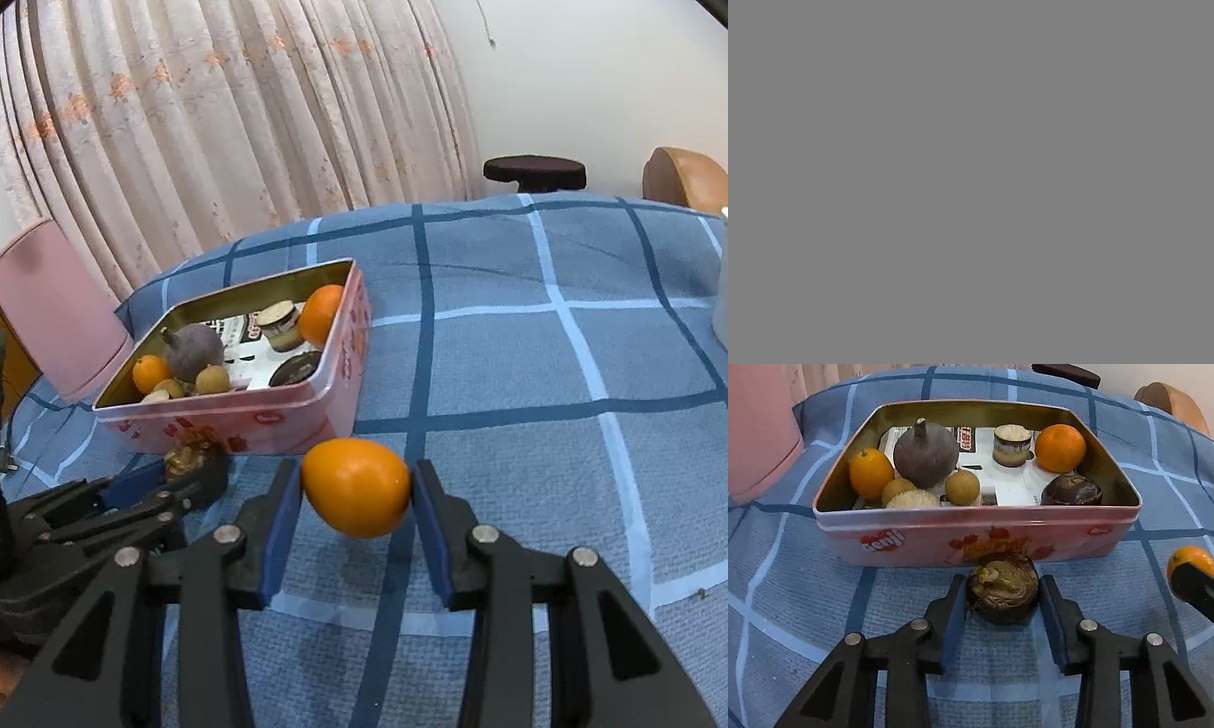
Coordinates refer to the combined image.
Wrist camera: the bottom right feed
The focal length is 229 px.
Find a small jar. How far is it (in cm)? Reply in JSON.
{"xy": [1012, 445], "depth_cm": 18.6}
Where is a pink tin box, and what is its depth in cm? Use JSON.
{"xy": [933, 536], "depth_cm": 11.1}
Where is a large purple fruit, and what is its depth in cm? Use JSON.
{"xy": [926, 459], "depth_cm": 14.7}
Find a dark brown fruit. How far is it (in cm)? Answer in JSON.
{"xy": [1003, 588], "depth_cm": 10.7}
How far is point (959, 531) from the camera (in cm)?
11.1
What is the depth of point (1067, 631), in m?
0.075
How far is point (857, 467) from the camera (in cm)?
13.2
